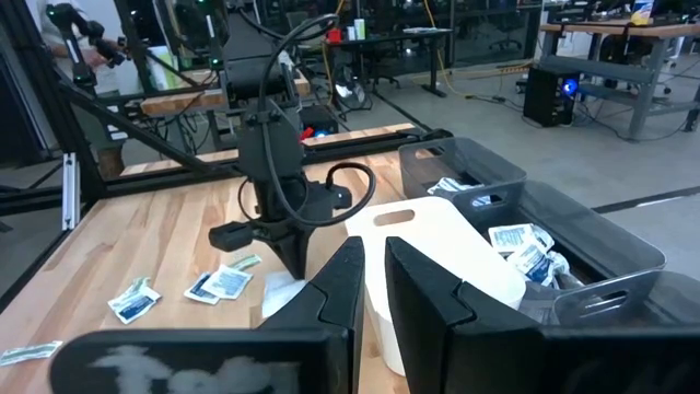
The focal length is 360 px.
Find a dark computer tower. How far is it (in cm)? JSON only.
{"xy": [552, 83], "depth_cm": 292.7}
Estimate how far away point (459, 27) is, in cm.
426.9
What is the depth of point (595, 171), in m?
2.331
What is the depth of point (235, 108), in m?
0.382
